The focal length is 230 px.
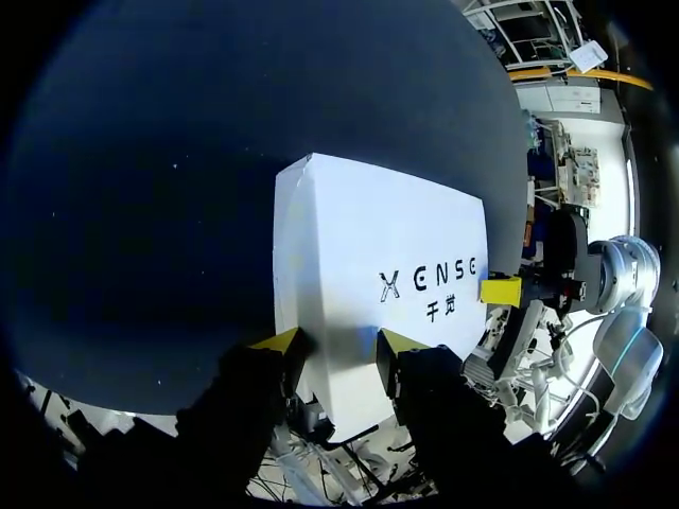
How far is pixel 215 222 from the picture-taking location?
0.368ft

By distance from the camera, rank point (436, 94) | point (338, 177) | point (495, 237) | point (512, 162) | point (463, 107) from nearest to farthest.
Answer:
point (338, 177), point (436, 94), point (463, 107), point (495, 237), point (512, 162)

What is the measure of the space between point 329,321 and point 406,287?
5.0 cm

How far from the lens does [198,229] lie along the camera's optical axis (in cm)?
10.7

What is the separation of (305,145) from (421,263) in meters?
0.103

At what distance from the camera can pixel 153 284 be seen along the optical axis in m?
0.095

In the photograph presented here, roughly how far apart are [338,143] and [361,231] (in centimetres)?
7.9

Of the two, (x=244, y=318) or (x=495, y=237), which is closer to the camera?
(x=244, y=318)

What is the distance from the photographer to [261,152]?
11.9cm

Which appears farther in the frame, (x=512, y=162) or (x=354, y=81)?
(x=512, y=162)

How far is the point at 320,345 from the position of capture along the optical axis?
93 millimetres

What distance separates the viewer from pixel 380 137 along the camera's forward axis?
0.162 metres

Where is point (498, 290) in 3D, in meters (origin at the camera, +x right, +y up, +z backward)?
(0.138, -0.036, -0.160)

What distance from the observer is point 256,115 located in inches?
4.38

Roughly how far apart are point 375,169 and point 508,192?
15.94 inches

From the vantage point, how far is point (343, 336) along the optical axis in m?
0.096

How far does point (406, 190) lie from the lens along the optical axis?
122 mm

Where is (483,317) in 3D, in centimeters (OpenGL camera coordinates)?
(15.0, -7.2, -19.5)

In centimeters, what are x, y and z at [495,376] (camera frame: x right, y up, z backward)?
(93.9, -77.7, -95.3)

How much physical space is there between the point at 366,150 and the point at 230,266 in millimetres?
125

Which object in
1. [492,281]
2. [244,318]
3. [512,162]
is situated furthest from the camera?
[512,162]

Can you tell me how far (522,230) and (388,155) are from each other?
531mm

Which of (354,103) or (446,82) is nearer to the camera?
(354,103)
